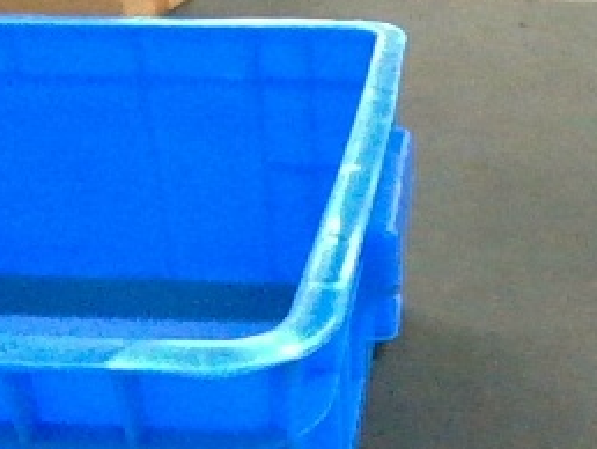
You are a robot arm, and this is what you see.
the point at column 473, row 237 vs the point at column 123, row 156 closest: The point at column 123, row 156
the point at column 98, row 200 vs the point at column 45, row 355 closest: The point at column 45, row 355
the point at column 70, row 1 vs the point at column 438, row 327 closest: The point at column 438, row 327
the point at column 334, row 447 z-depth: 26.6 cm
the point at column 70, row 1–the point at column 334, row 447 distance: 101.1 cm
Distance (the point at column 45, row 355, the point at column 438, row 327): 35.4 cm
